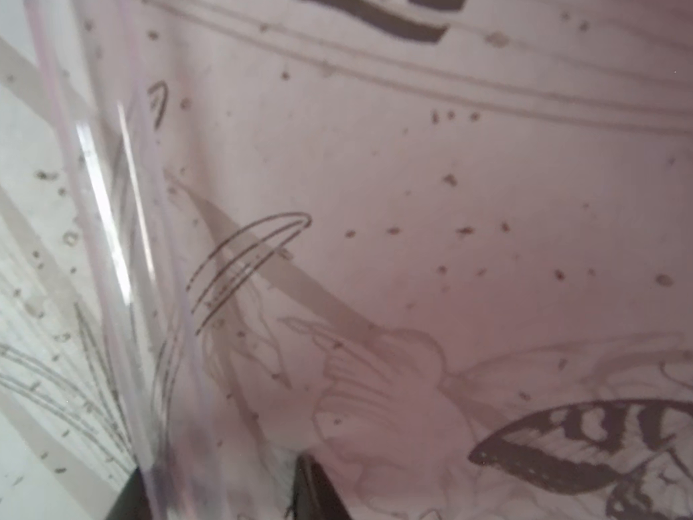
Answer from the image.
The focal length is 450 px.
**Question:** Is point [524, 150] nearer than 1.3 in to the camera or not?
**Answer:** No.

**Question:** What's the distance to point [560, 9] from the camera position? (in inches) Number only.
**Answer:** 3.0

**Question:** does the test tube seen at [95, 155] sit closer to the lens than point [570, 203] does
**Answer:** Yes.

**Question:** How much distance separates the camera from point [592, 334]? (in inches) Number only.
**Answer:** 4.0

